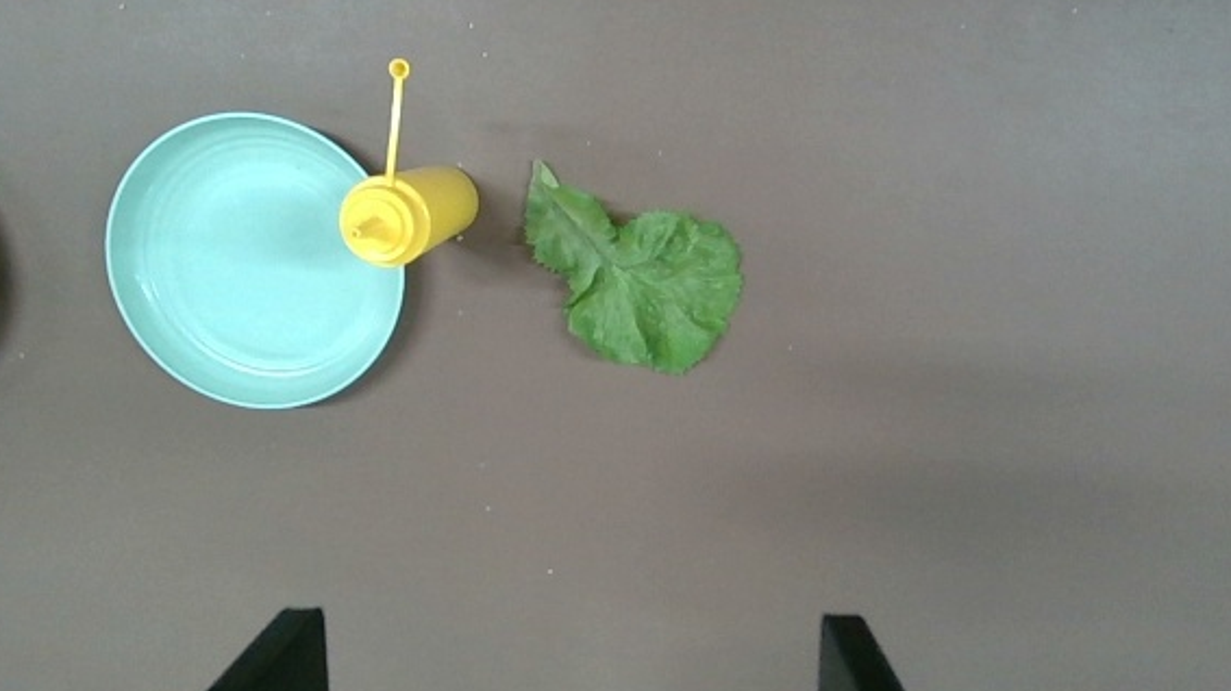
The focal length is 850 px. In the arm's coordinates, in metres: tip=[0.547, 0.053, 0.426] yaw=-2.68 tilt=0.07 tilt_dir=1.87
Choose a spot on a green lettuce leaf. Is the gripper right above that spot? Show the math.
Green lettuce leaf: pixel (657, 279)
Spot straight below the gripper: (621, 299)
Gap right in the picture ≈ 0.025 m
Gap up in the picture ≈ 0.013 m
Picture right, in the arm's axes = (cos(yaw), sin(yaw)) = (cos(-2.68), sin(-2.68)) = (-0.895, -0.445)
Picture up, in the arm's axes = (-sin(yaw), cos(yaw)) = (0.445, -0.895)
Move = gap right * picture right + gap up * picture up = 0.025 * (-0.895, -0.445) + 0.013 * (0.445, -0.895) = (-0.017, -0.023) m
Target = tip + move = (0.547, 0.053) + (-0.017, -0.023) = (0.530, 0.030) m
Distance to move = sqrt((-0.017)^2 + (-0.023)^2) = 0.029 m
Lined up (within 0.02 m)? 0.029 >= 0.02, so no
